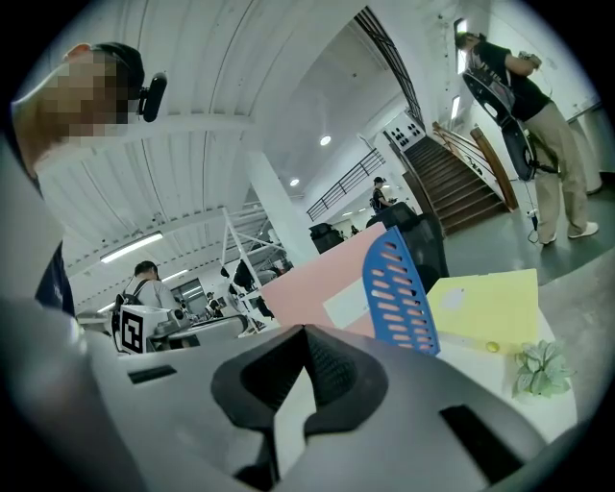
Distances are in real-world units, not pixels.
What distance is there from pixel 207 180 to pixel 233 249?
45.85 inches

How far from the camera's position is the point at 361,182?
5482 mm

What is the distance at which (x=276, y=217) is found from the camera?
158.1cm

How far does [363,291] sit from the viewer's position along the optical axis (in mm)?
212

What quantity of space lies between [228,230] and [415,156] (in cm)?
533.4

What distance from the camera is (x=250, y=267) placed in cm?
135.0

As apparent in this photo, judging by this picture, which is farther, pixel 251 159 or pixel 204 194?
pixel 204 194

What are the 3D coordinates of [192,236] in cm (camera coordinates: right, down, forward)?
(-270.4, -28.6, 289.1)

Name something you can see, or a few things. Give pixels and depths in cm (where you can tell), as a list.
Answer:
- yellow folder (491, 302)
- blue slotted file holder (398, 296): 21.5 cm
- small green succulent (542, 370)
- pink folder (311, 275): 20.8 cm

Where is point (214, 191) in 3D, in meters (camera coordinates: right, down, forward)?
(-1.582, -0.981, 2.137)

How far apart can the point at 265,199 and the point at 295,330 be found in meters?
1.702

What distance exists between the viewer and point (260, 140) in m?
1.440

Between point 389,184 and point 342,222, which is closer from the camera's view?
point 389,184

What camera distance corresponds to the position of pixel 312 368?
90 millimetres

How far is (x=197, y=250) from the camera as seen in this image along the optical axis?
11.633 feet

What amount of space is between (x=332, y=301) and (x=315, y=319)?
1.46 inches

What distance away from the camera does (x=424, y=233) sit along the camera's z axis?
0.681 metres

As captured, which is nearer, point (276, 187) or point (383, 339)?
point (383, 339)
